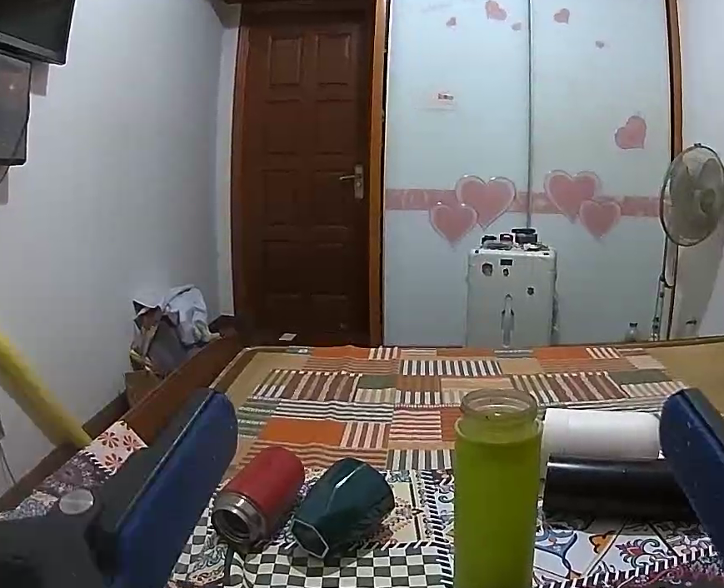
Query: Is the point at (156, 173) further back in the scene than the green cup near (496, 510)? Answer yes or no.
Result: Yes
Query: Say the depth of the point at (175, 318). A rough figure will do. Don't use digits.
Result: Two hundred four centimetres
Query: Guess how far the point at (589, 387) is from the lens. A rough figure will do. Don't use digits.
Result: One hundred twenty-six centimetres
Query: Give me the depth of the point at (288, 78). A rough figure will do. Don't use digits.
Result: Two hundred eighty-nine centimetres
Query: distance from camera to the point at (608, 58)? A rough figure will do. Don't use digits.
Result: Two hundred twelve centimetres
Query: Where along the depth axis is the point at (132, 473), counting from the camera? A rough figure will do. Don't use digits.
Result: Nine centimetres
